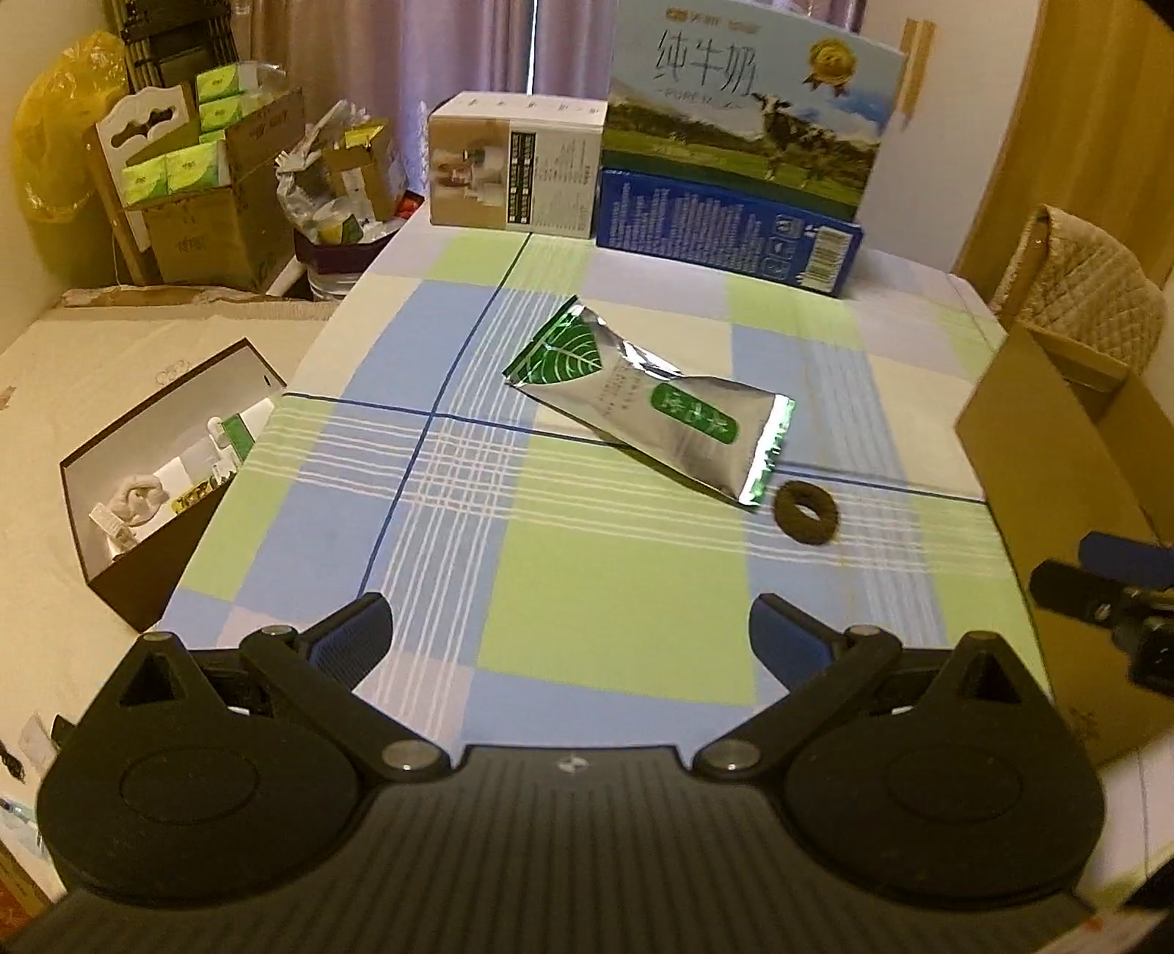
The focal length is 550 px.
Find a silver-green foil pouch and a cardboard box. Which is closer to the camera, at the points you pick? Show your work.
Silver-green foil pouch: at (719, 432), depth ≈ 34.4 cm
Cardboard box: at (136, 584), depth ≈ 44.4 cm
Comparison: 34.4 < 44.4
Closer to the camera: silver-green foil pouch
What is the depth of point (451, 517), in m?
0.321
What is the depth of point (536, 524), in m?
0.323
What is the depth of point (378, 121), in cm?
96.9
